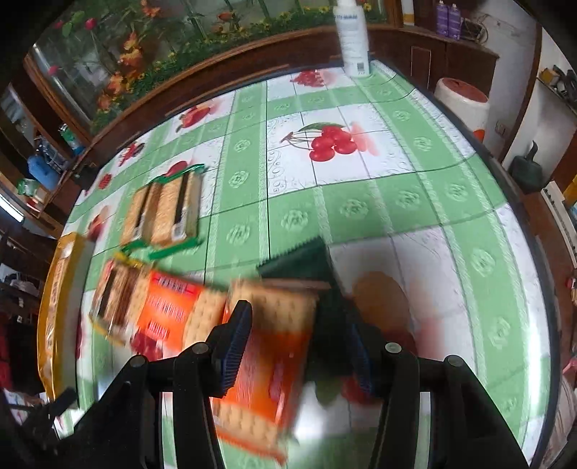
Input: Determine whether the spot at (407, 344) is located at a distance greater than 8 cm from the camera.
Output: yes
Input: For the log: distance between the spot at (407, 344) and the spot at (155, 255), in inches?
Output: It's about 9.1 in.
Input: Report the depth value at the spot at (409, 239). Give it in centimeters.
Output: 15.2 cm or so.
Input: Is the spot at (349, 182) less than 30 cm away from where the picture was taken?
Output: yes
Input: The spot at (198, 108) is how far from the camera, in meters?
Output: About 0.337 m.
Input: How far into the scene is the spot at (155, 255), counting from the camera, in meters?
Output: The camera is 0.193 m from the spot at (155, 255).
